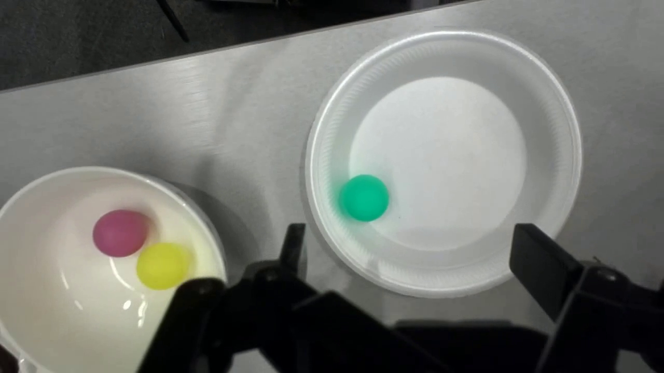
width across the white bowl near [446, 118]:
22.4 centimeters
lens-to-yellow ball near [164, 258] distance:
31.5 centimeters
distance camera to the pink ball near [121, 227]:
30.3 centimeters
